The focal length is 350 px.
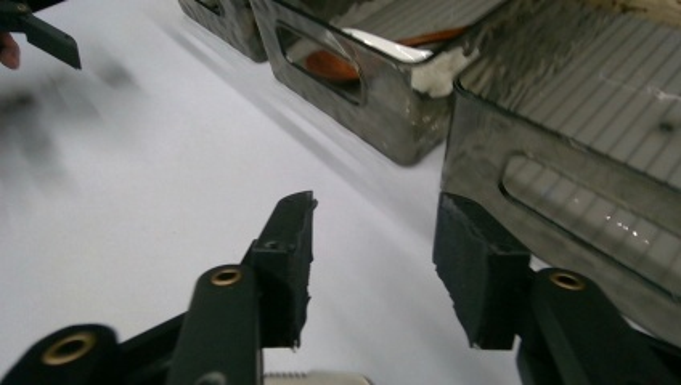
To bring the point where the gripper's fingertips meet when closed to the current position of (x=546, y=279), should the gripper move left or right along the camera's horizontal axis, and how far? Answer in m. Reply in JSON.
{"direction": "right", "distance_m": 0.031}

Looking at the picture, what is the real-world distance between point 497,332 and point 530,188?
0.15 m

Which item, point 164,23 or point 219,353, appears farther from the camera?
point 164,23

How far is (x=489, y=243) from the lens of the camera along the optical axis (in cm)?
7.1

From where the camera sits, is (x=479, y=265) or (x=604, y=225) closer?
(x=479, y=265)

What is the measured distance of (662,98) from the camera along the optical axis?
22.6cm

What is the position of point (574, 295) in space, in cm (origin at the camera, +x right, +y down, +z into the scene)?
(4.2, 1.9, 6.2)

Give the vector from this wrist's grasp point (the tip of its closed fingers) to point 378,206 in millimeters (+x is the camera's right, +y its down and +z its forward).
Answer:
(13, 1, 92)

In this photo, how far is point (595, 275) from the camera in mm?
153

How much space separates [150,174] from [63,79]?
185 mm

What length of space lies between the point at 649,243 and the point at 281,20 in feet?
0.77

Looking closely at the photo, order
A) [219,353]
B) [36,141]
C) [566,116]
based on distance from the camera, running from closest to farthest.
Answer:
[219,353] < [566,116] < [36,141]

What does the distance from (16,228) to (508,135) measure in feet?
1.00

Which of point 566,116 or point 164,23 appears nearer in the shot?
point 566,116

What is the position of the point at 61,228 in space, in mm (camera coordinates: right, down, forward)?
(-183, 24, 228)

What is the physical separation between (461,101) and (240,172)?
5.86 inches

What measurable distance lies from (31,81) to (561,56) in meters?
0.47

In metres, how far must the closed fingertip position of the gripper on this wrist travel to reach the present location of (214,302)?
0.06

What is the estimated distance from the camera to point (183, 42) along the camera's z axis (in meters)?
0.34

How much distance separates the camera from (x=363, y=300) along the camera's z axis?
0.17 metres

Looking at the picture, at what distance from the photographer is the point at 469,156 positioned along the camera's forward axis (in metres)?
0.17

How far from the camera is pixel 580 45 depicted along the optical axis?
26.4cm

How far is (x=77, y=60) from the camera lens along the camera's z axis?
10.81 inches

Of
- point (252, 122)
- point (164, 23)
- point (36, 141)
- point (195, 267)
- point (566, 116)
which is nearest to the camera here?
point (195, 267)

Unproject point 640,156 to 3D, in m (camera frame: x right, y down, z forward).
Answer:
(0.176, -0.021, 0.203)

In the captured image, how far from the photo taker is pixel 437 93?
0.18 m

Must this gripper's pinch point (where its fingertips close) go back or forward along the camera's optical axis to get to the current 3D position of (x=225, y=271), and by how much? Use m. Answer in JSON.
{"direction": "back", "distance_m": 0.043}
